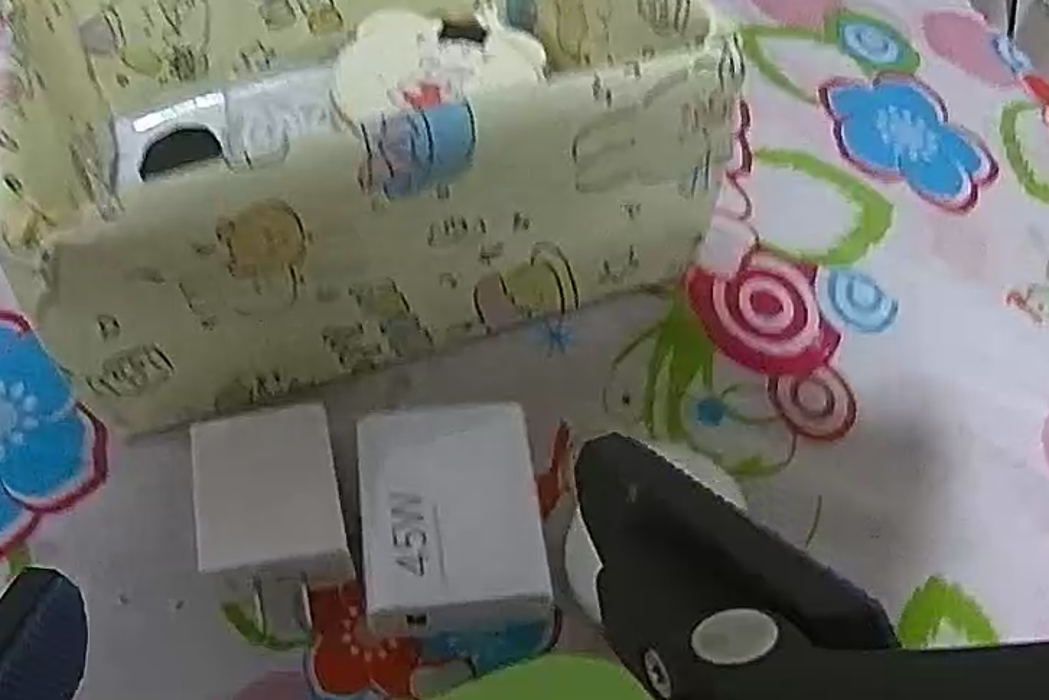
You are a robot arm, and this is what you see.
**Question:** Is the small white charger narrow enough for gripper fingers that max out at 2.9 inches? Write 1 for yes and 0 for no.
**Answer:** 1

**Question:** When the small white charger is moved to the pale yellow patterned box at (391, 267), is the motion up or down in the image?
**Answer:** Up.

